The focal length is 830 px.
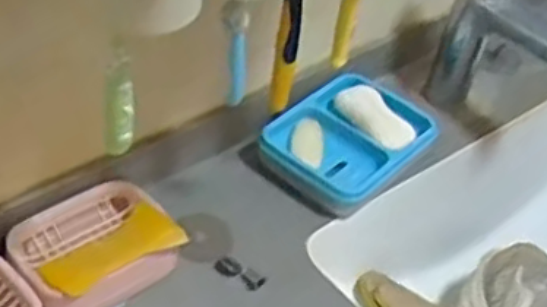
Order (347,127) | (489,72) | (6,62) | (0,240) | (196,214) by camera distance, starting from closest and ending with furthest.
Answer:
(6,62), (0,240), (196,214), (347,127), (489,72)

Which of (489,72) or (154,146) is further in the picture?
(489,72)

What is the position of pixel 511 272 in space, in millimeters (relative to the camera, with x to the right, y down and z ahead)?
(216, 109, 774)

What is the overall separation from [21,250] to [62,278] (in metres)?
0.057

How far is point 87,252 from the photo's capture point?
0.624 m

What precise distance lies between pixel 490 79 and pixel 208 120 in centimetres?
38.2

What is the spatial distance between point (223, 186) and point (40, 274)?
0.639ft

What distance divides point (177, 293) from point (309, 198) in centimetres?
16.2

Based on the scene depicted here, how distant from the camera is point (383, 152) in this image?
0.767 meters

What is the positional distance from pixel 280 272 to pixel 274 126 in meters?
0.165

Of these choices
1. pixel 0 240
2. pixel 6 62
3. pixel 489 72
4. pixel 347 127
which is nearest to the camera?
pixel 6 62

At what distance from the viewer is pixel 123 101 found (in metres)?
0.510

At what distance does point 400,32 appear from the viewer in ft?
2.909

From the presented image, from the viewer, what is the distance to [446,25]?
34.06 inches

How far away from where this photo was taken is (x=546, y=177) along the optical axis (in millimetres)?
1110

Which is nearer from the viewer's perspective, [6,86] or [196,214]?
[6,86]

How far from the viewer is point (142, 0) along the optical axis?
0.431 metres

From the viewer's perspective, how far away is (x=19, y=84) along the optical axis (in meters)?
0.599

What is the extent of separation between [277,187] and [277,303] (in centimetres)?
13.5

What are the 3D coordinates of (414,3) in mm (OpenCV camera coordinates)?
(146, -155, 882)

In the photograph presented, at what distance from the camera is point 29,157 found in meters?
0.644

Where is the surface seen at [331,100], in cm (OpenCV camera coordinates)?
(5.6, -5.2, 82.0)
